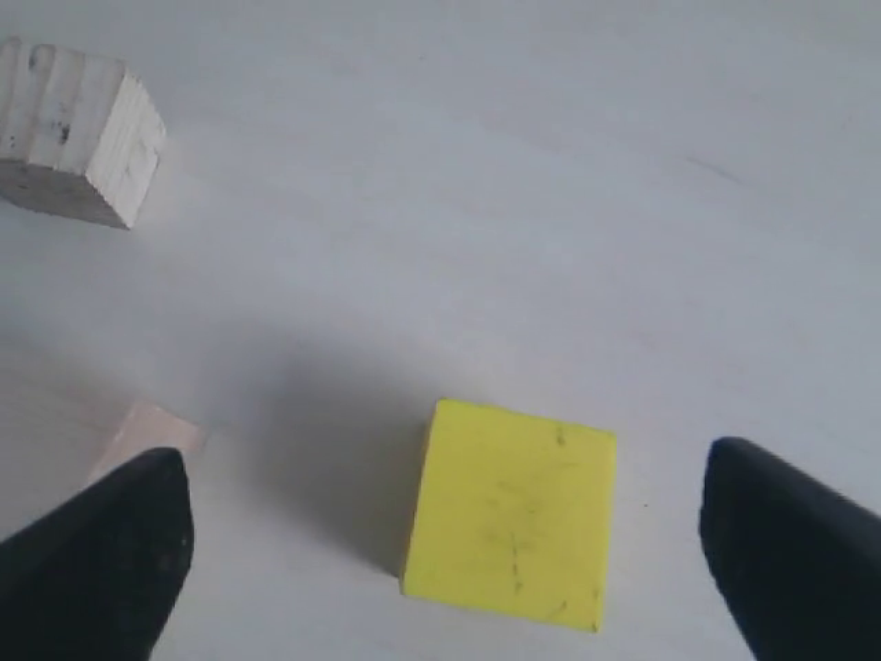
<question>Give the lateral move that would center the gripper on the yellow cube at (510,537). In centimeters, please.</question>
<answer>Around 2.1 cm to the right.</answer>
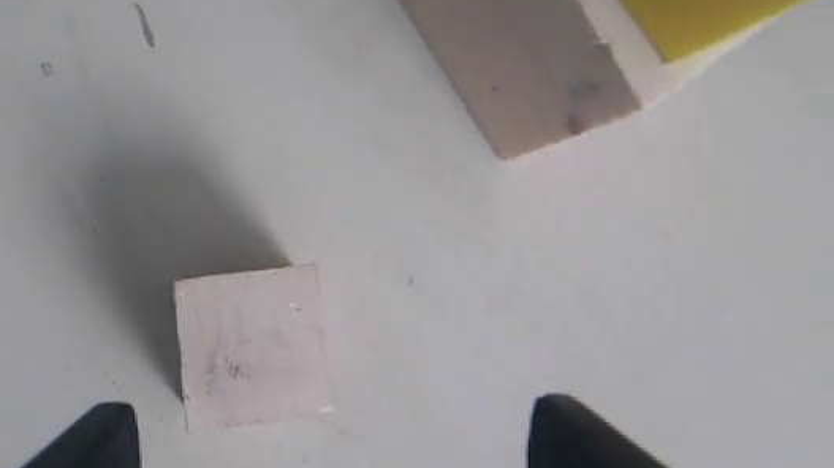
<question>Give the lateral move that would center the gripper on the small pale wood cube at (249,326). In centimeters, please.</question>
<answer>Around 2.1 cm to the left.</answer>
